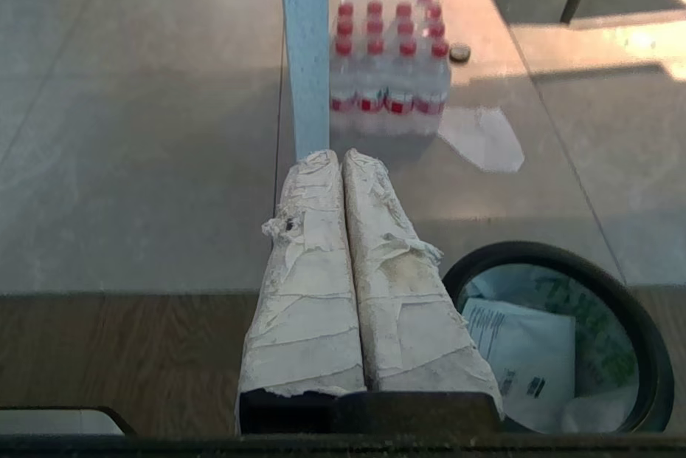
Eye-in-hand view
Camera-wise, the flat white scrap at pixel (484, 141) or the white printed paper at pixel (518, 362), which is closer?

white printed paper

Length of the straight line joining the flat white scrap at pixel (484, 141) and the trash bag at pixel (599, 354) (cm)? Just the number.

59.9

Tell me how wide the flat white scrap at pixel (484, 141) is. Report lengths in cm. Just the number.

16.8

